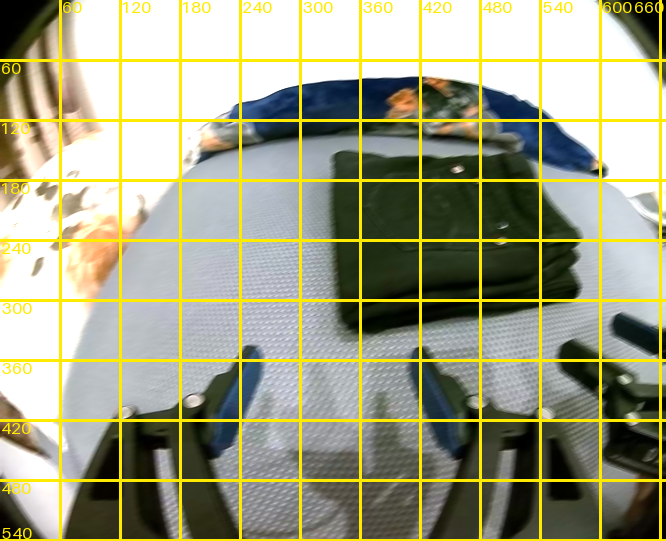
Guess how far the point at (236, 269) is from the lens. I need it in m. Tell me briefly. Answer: Around 0.247 metres.
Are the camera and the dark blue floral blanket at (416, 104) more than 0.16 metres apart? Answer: yes
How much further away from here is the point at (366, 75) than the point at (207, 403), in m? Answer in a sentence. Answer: It's 0.327 metres farther away.
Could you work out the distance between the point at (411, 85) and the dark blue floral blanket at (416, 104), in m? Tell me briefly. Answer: Roughly 0.041 metres.
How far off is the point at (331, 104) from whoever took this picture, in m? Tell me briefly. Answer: 0.378 metres, roughly.
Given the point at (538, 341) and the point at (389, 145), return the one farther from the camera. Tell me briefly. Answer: The point at (389, 145).
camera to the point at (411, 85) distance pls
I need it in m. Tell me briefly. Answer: Estimated at 0.350 metres.
